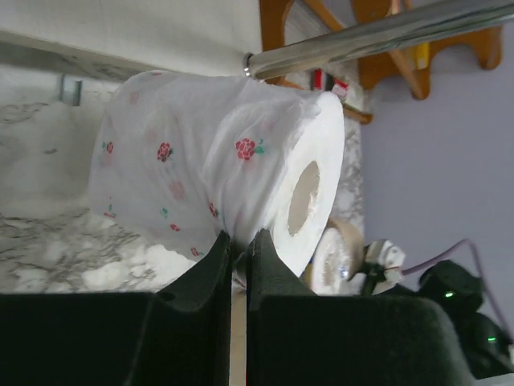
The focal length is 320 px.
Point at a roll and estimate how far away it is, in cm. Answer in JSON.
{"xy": [201, 157], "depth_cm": 13.2}
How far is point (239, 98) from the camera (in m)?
0.139
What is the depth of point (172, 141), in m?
0.143
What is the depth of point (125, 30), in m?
0.202
